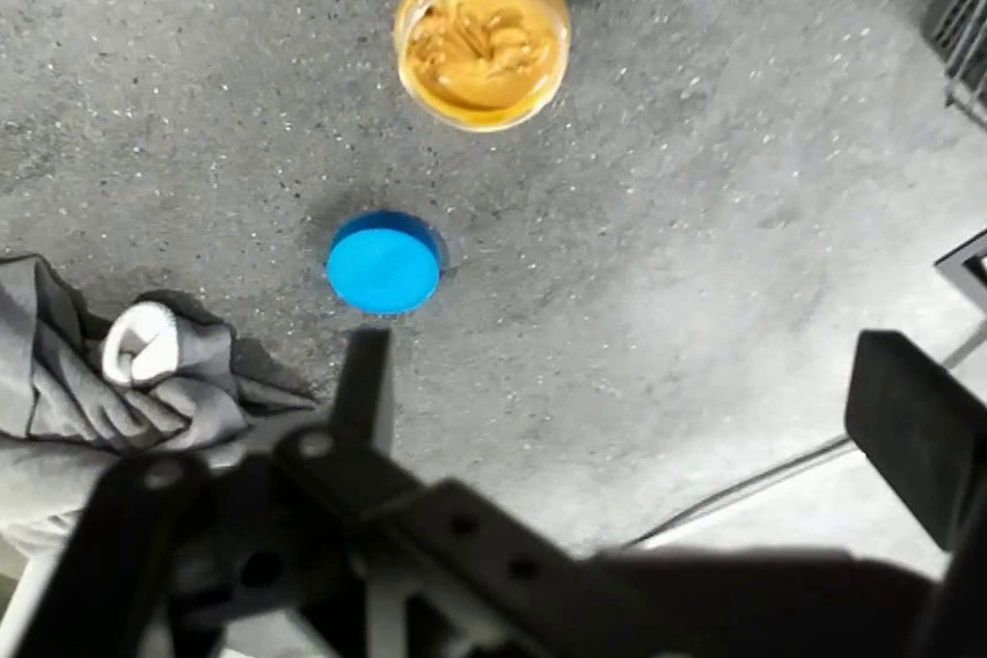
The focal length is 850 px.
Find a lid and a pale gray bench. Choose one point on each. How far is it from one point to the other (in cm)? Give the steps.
Lid: at (385, 271), depth: about 54.7 cm
Pale gray bench: at (695, 229), depth: about 55.3 cm
Difference in the image plane: about 20.3 cm
Depth difference = 55.3 - 54.7 = 0.6 cm
Total distance = sqrt(difference in the image plane^2 + depth difference^2) = sqrt(20.3^2 + 0.6^2) = 20.3 cm
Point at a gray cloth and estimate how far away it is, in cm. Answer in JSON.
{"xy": [0, 439], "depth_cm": 57.7}
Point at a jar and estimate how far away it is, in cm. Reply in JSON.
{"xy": [482, 45], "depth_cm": 35.2}
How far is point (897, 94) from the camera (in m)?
0.495
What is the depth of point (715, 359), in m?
0.630
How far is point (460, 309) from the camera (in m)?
0.593
